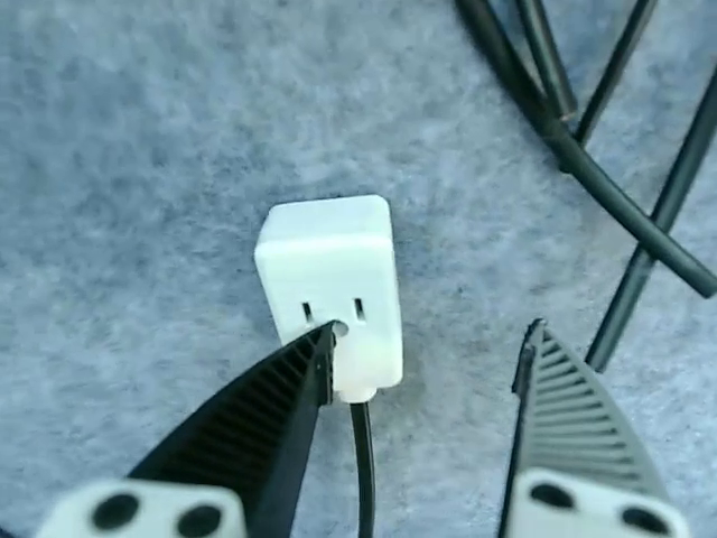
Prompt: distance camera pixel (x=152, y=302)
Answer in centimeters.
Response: That's 15.6 centimeters.

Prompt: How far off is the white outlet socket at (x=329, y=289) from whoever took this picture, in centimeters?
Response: Its depth is about 13.0 centimeters.

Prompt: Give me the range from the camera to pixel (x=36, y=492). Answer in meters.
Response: Its depth is about 0.207 meters.

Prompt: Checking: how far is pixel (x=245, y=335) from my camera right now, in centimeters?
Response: Somewhere near 16.7 centimeters.

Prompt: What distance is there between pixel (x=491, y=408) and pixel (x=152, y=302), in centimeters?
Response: Close to 12.9 centimeters.

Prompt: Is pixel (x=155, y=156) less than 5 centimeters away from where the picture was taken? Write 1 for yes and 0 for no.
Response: 0

